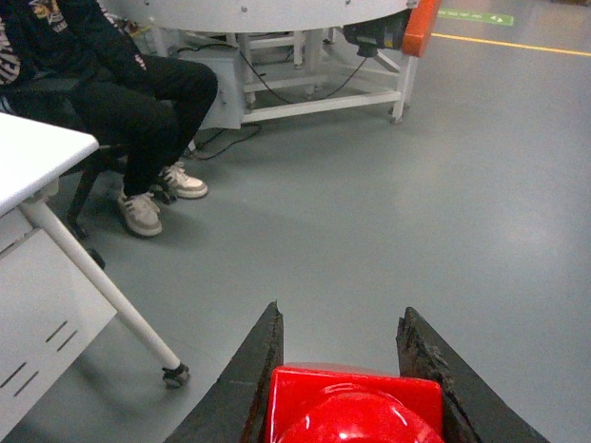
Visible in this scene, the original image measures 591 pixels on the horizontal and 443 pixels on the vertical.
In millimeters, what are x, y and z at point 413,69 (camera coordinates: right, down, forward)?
(608, -783, 1961)

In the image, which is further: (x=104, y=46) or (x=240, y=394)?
(x=104, y=46)

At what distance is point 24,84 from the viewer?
125.4 cm

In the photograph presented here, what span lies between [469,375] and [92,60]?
155.5 centimetres

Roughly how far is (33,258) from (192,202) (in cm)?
95.7

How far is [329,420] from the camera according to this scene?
0.205 ft

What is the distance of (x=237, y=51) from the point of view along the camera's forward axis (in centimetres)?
159.8

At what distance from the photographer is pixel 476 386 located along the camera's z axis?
7.0 centimetres

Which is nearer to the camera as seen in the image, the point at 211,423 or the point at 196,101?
the point at 211,423

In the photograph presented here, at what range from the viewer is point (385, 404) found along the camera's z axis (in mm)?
65

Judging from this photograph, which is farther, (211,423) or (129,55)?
(129,55)

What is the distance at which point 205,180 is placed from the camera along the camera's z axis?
175.3 centimetres

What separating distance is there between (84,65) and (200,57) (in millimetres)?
439

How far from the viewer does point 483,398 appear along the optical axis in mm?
68

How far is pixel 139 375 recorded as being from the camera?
1.091m

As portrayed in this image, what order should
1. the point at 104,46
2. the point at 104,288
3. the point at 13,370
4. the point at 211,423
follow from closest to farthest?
the point at 211,423, the point at 13,370, the point at 104,288, the point at 104,46

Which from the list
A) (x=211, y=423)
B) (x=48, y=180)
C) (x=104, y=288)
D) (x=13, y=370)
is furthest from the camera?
(x=104, y=288)

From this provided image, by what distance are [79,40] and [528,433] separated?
157.5cm

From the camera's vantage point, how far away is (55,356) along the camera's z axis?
0.756m

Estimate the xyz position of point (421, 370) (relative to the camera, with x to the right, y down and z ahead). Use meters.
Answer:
(0.026, 0.031, 0.077)

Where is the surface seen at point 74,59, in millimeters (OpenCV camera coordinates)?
(-733, -540, 1291)

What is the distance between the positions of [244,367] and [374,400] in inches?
0.96

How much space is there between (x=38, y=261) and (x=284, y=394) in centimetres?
77.7
